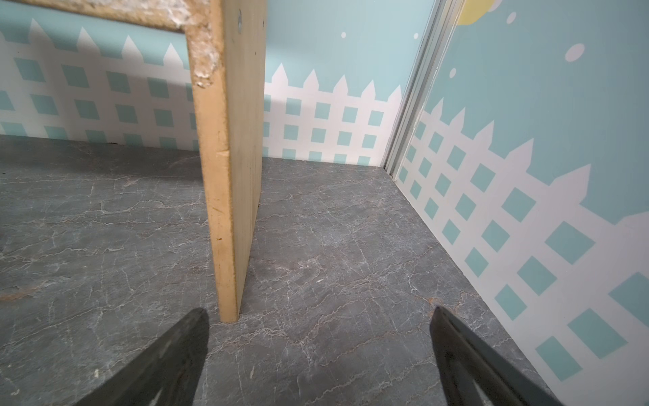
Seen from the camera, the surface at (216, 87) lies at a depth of 10.0 cm.
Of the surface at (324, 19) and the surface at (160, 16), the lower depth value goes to the surface at (160, 16).
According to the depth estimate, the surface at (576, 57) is 23.2 cm from the camera.
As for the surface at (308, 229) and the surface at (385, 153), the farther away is the surface at (385, 153).
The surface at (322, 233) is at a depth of 31.2 cm.
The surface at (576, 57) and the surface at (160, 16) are 36.3 cm apart.
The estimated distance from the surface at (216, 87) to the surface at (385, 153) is 48.3 cm.
